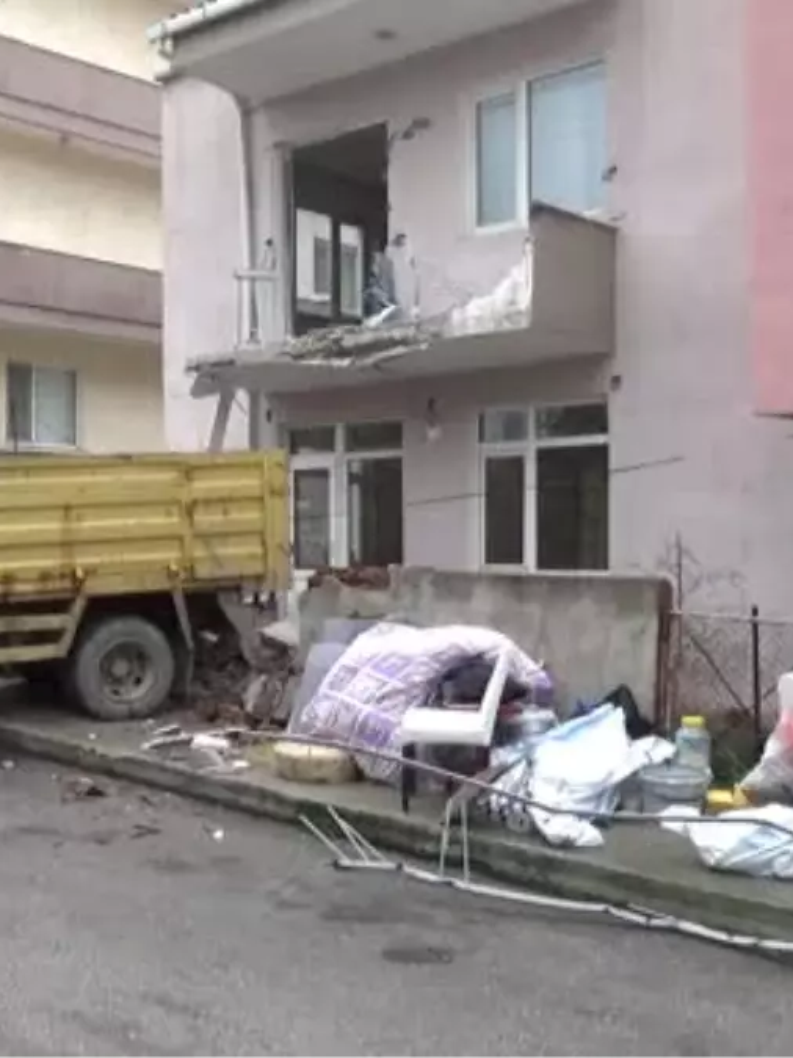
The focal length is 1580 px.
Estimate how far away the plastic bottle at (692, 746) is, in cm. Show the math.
Edge pixels: (694, 714), (694, 771)
Real size: about 31.4 cm
Size in the image = 771 - 714 = 57 px
Depth = focal length * real size / size in the image = 1580 * 31.4 / 57 = 870.4 cm
